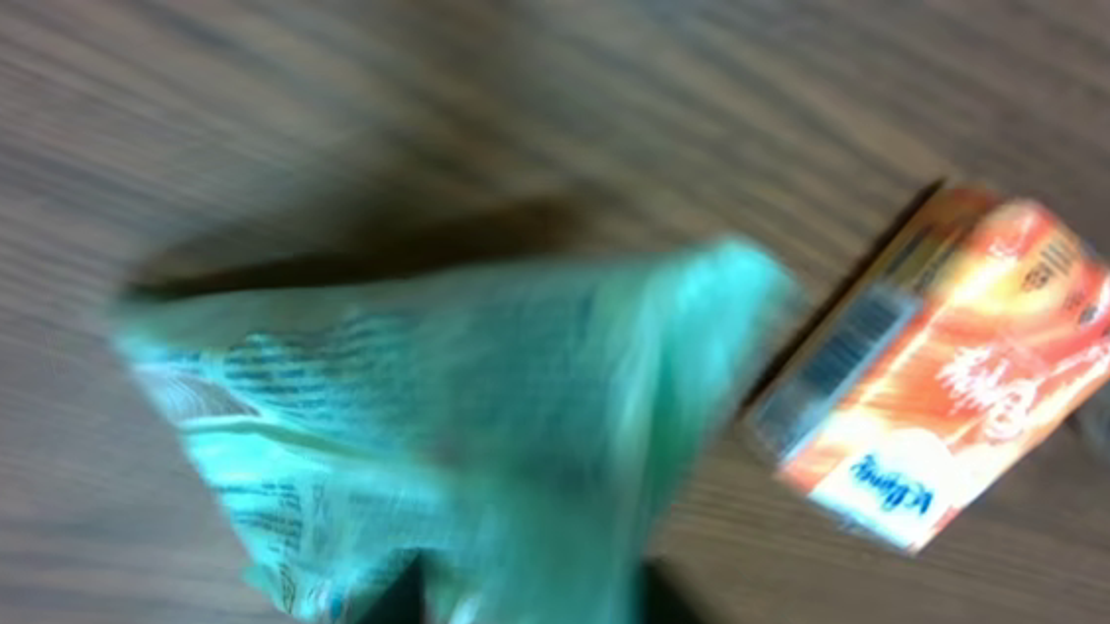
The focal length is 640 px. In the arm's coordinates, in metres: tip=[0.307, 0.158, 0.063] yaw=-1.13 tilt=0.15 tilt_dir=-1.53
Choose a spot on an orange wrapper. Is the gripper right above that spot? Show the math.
Orange wrapper: at (985, 327)
Where the gripper would land: (503, 369)
Error right in the picture ≈ 0.098 m
Error up in the picture ≈ 0.019 m
Picture right, in the arm's axes = (cos(yaw), sin(yaw)) = (cos(-1.13), sin(-1.13)) = (0.427, -0.904)
Picture up, in the arm's axes = (-sin(yaw), cos(yaw)) = (0.904, 0.427)
Move = error right * picture right + error up * picture up = 0.098 * (0.427, -0.904) + 0.019 * (0.904, 0.427) = (0.059, -0.080) m
Target = tip + move = (0.307, 0.158) + (0.059, -0.080) = (0.366, 0.078) m
Length of the move = sqrt(0.059^2 + (-0.080)^2) = 0.099 m
Lined up (within 0.02 m)? 0.099 >= 0.02, so no
